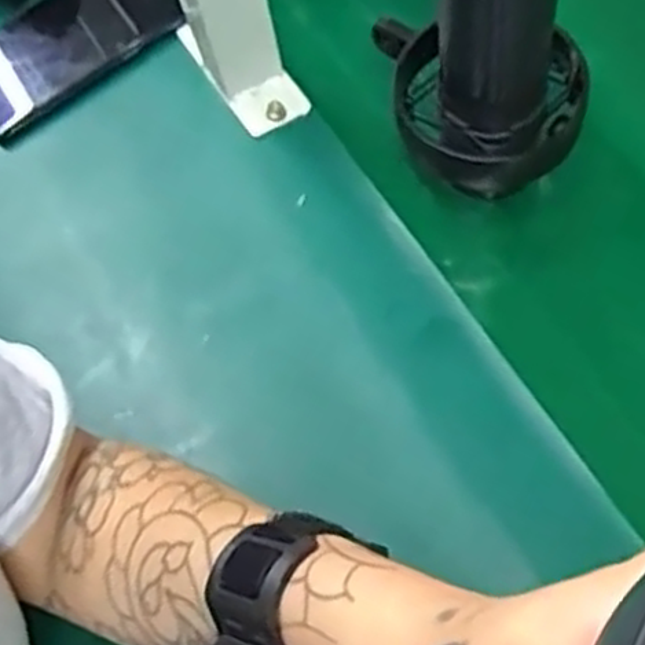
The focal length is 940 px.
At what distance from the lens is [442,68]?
47.6 centimetres

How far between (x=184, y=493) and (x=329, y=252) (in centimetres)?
20.9

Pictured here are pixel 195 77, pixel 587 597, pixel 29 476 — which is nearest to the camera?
pixel 587 597

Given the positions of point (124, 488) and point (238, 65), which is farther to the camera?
point (238, 65)

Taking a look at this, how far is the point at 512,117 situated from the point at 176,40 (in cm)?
22.8

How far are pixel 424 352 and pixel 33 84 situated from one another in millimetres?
310

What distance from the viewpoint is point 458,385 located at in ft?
1.581

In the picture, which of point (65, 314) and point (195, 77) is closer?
point (65, 314)

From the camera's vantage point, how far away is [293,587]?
29.6 cm

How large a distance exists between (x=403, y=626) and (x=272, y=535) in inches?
2.73

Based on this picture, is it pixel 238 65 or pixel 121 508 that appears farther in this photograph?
pixel 238 65

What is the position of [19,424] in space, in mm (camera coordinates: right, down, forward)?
(-113, 39, 365)

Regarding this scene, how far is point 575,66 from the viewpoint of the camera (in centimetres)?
49.1

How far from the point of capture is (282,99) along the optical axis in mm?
562

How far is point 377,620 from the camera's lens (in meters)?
0.268

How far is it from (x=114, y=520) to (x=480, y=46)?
10.30 inches

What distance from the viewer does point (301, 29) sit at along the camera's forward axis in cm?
61.1

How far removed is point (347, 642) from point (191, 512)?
9.4cm

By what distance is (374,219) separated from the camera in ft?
1.721

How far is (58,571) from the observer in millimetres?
377

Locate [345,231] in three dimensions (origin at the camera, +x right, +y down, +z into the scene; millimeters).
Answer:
(14, -50, 530)

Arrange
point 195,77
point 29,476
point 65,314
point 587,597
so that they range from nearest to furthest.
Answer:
point 587,597, point 29,476, point 65,314, point 195,77

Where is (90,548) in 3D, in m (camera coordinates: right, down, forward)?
(-0.088, 0.087, 0.365)
